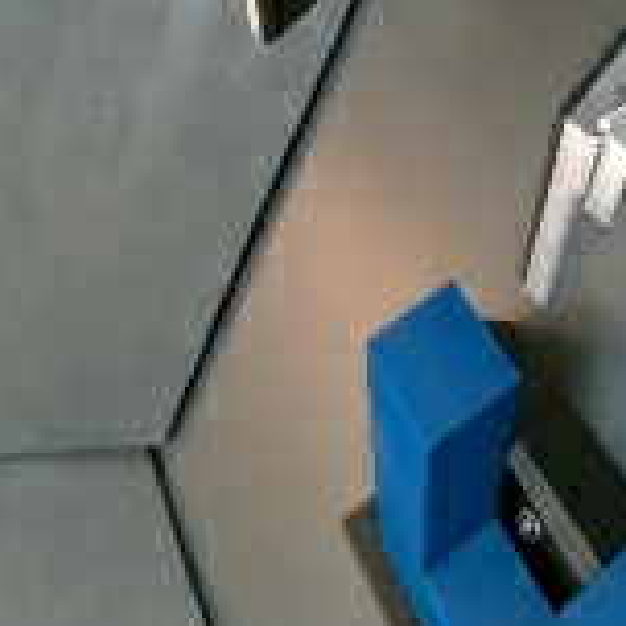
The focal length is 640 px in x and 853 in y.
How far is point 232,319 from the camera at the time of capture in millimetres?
389

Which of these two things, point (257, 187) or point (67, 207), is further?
point (67, 207)

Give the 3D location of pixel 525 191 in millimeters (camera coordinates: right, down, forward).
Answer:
(83, -36, 244)

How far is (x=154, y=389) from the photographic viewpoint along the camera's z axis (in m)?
0.416

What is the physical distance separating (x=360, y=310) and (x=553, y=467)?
0.134 metres

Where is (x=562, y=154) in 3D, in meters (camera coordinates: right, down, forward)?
(0.041, -0.020, 0.102)

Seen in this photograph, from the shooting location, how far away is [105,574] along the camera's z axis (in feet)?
1.357

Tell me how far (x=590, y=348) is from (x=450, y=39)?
11.9 cm

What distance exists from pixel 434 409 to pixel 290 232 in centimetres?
19.9

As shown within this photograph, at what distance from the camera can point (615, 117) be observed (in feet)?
0.300

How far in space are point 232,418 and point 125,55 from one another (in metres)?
0.163

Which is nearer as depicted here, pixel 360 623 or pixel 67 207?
pixel 360 623

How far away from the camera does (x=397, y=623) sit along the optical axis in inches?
9.44

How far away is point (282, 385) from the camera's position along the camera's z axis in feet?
1.158

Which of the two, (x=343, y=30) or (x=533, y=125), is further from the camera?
(x=343, y=30)

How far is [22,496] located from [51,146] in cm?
18.4

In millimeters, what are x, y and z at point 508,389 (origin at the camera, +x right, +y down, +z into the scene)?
(51, 15, 166)

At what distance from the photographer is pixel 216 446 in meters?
0.398

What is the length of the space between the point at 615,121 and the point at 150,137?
0.305 metres

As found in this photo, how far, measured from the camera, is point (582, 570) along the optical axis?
0.174 meters

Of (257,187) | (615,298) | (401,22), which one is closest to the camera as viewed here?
(615,298)

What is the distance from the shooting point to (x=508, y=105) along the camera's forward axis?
25.1 centimetres

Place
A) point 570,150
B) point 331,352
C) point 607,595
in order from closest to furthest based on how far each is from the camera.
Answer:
point 570,150 → point 607,595 → point 331,352
